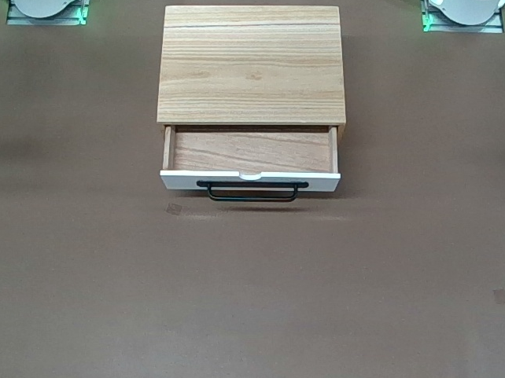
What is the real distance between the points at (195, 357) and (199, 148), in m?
0.414
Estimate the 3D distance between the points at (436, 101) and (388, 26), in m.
0.231
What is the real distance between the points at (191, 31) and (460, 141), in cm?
64.3
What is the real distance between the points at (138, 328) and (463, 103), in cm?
87.9
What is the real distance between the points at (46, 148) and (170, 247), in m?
0.371
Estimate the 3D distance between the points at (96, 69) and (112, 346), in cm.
64.4
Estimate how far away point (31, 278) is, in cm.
106.3
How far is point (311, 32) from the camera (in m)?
1.000
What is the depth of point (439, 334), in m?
1.024
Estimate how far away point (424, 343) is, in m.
1.018
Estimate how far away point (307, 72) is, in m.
0.971
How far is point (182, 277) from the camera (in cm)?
106.4
